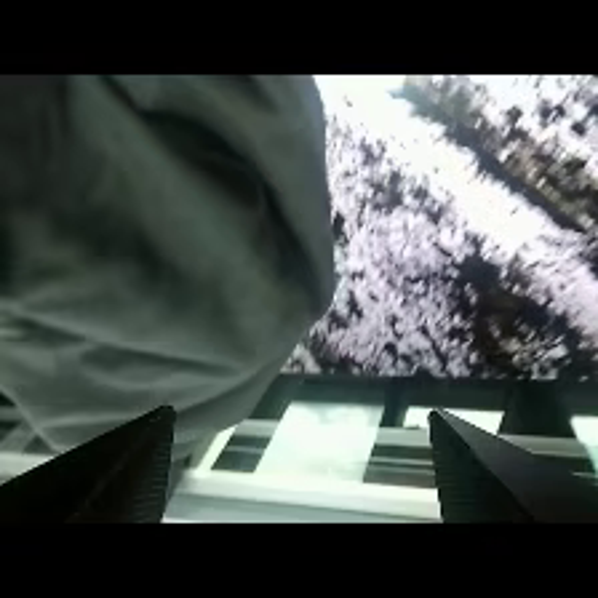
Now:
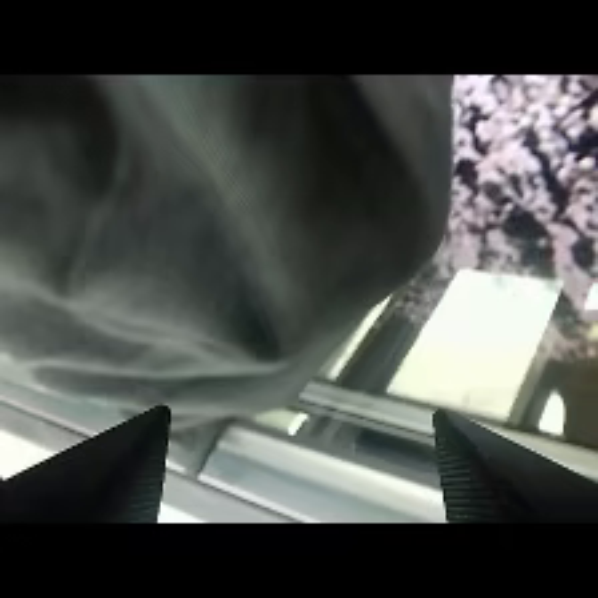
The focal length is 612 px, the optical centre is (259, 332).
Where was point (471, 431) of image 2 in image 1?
on the gripper
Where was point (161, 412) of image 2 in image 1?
on the gripper
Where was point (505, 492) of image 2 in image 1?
on the gripper
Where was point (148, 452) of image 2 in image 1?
on the gripper
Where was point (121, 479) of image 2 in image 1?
on the gripper
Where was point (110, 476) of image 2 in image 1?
on the gripper
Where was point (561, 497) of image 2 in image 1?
on the gripper
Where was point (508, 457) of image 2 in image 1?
on the gripper
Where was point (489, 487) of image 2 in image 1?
on the gripper
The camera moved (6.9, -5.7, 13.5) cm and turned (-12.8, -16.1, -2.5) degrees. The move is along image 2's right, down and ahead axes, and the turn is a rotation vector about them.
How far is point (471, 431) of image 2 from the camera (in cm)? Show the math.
In image 1: it moves with the camera, so can't triangulate
Depth ≈ 15.2 cm
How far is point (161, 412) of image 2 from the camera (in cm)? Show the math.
In image 1: it moves with the camera, so can't triangulate
Depth ≈ 16.4 cm
